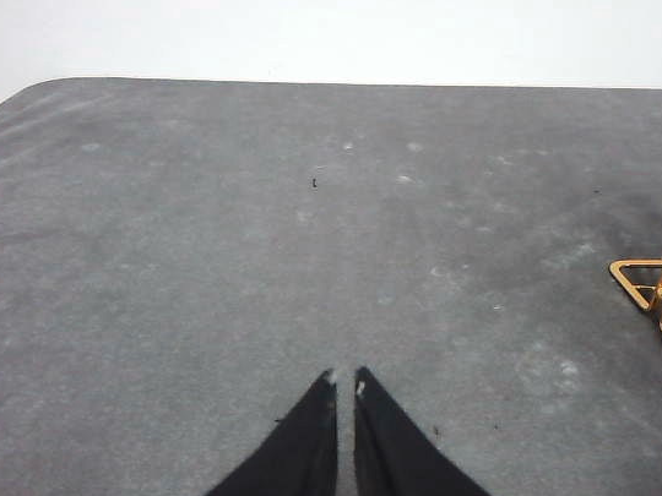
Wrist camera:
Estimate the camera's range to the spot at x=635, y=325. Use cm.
Around 31.8 centimeters
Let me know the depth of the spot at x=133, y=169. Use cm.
Around 48.9 centimeters
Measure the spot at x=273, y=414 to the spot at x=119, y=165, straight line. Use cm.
Around 31.7 centimeters
